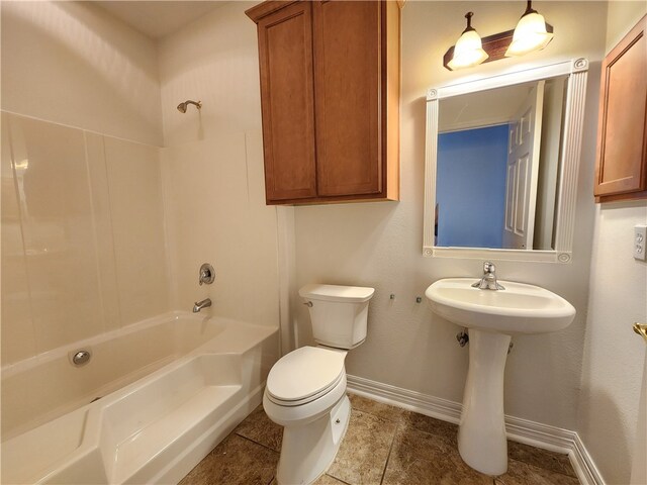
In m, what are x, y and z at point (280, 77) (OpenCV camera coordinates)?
(-0.23, -0.87, 1.34)

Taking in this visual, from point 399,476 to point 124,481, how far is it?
3.56 ft

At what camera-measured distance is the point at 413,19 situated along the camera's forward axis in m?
1.30

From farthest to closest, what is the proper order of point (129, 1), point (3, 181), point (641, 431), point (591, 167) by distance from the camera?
point (129, 1) → point (3, 181) → point (591, 167) → point (641, 431)

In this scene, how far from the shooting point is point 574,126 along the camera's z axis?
3.51 feet

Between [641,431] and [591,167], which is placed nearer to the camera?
[641,431]

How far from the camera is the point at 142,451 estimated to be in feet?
3.44

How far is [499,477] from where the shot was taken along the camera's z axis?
3.59ft

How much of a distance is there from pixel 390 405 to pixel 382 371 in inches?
7.9

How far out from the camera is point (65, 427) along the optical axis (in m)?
0.95

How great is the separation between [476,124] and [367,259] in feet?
2.90

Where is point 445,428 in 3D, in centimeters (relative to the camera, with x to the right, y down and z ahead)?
(65, 100, 135)

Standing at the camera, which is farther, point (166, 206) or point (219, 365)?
point (166, 206)

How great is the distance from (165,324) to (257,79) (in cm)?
192

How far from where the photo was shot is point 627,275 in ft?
2.90

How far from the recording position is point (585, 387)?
1.12 meters

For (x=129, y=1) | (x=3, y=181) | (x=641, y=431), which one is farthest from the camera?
(x=129, y=1)

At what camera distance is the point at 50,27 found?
148 cm

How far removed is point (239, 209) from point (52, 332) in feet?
4.18

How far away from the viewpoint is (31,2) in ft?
4.61

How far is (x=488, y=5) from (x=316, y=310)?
5.64 ft

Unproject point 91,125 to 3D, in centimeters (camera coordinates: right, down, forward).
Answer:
(-153, -77, 167)

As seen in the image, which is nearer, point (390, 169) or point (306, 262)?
point (390, 169)
